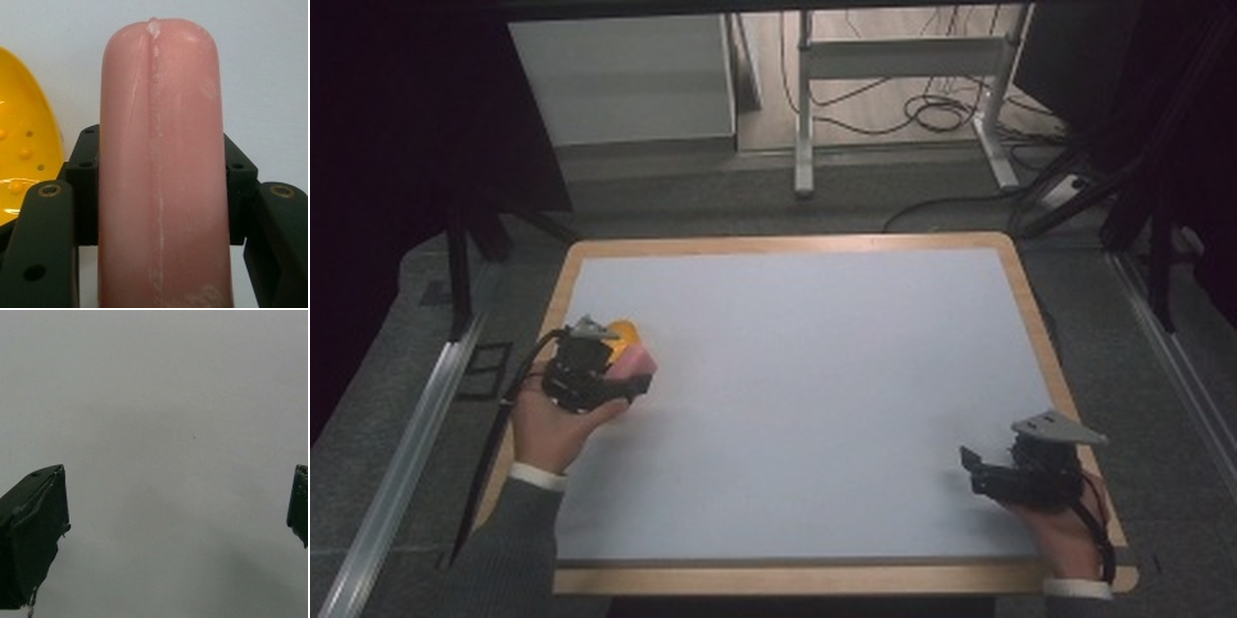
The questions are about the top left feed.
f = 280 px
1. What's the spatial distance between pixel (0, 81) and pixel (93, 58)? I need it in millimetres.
80 millimeters
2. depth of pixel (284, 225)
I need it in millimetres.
66 millimeters
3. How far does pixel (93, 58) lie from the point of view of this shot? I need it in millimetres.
219 millimeters
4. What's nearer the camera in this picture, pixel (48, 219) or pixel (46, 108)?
pixel (48, 219)
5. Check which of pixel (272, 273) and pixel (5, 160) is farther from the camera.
pixel (5, 160)
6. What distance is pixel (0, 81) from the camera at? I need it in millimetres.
160 millimeters
